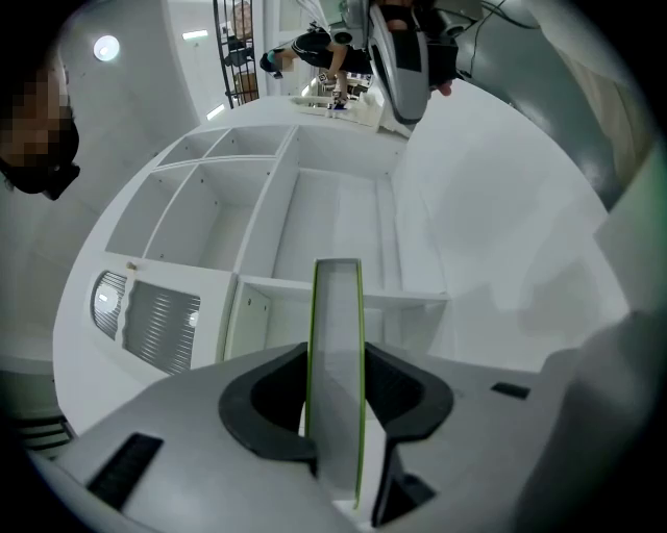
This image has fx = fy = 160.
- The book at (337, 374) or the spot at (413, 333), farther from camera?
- The spot at (413, 333).
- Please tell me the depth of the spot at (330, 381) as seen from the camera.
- 0.085 m.
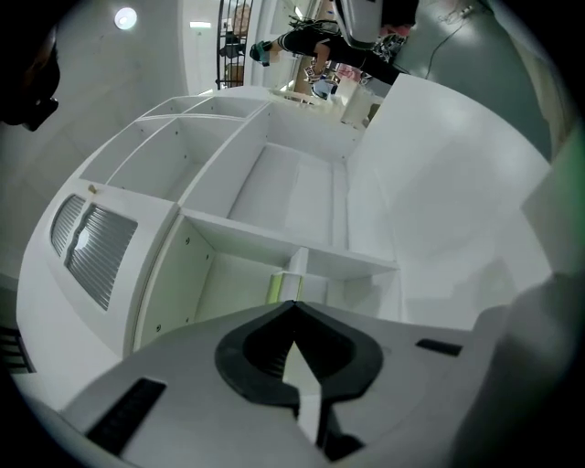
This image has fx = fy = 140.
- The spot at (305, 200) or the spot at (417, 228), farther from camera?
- The spot at (305, 200).
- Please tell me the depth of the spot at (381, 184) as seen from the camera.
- 0.426 m.
